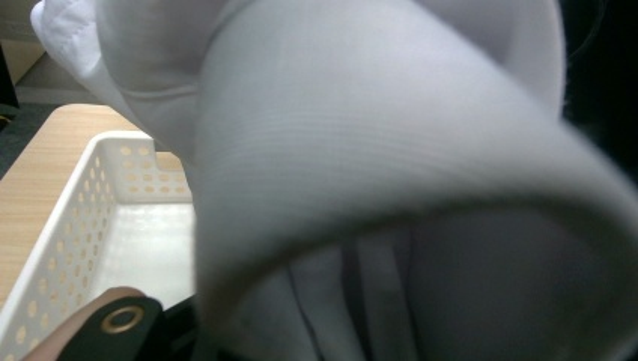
[request] Could you check which is nearer to the camera, the spot at pixel (95, 130) or the spot at pixel (59, 220)?
[reply] spot at pixel (59, 220)
[request] Locate the white basket with one point. Write "not visible" for anything that's not in the picture.
[reply] (89, 218)
[request] What's the camera depth reading for the spot at pixel (112, 182)? [meters] Round it. Number only.
[reply] 0.29
